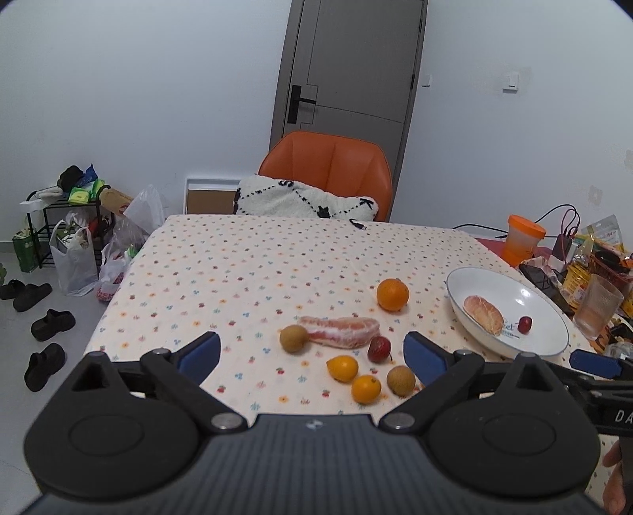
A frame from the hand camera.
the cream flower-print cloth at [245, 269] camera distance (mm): 395
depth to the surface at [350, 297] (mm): 373
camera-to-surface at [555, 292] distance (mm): 445
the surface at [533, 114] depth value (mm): 819
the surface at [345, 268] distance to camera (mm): 443
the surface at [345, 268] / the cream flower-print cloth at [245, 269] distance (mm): 148
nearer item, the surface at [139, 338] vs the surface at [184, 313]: surface at [139, 338]
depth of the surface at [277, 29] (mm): 1280
